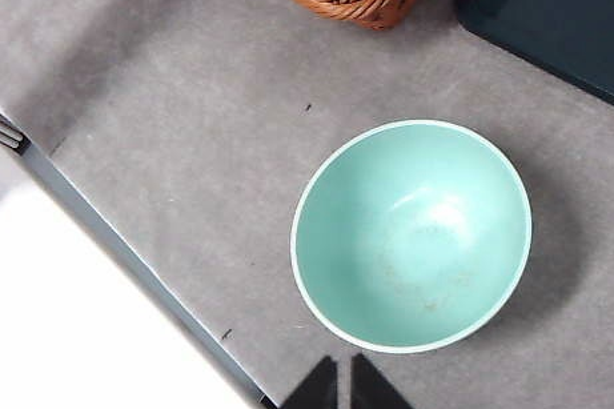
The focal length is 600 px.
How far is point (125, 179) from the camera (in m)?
0.436
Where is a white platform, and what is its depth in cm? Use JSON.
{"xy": [51, 355], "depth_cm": 40.7}
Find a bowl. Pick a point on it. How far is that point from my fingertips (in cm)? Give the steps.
Where the fingertips would meet: at (345, 375), depth ≈ 12.3 cm
Bowl: at (413, 235), depth ≈ 34.3 cm
Forward = object depth - fingertip depth = 34.3 - 12.3 = 22.0 cm
Right of the fingertips ≈ 4.1 cm
Down from the fingertips ≈ -2.8 cm
Total distance = √(forward² + right² + down²) = √(22.0² + 4.1² + (-2.8)²) = 22.6 cm
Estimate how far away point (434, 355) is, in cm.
32.5
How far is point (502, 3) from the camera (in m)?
0.372
